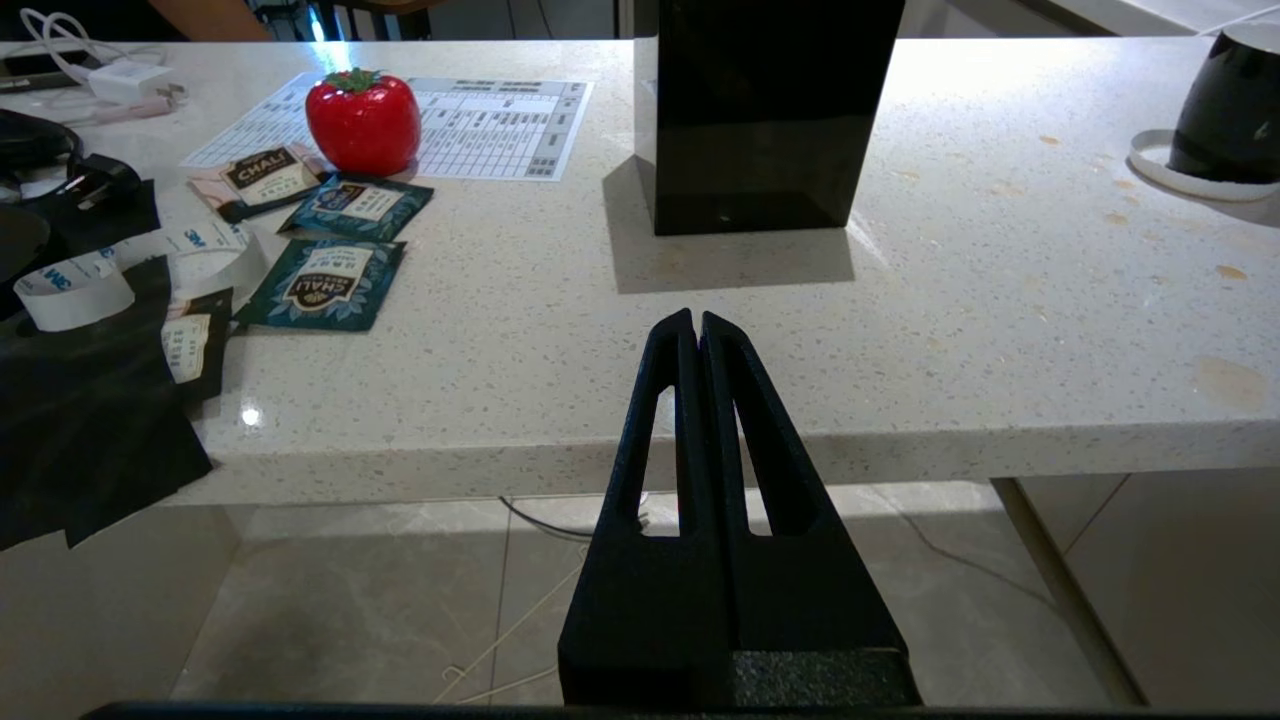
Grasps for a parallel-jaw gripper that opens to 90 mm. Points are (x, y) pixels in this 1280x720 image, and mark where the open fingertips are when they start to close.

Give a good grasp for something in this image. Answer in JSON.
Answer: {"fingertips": [[233, 286], [264, 240]]}

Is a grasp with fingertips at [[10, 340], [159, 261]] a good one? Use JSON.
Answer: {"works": true}

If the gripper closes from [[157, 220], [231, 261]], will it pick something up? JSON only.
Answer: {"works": false, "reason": "off_balance"}

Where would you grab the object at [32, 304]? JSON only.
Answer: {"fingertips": [[19, 326], [139, 267]]}

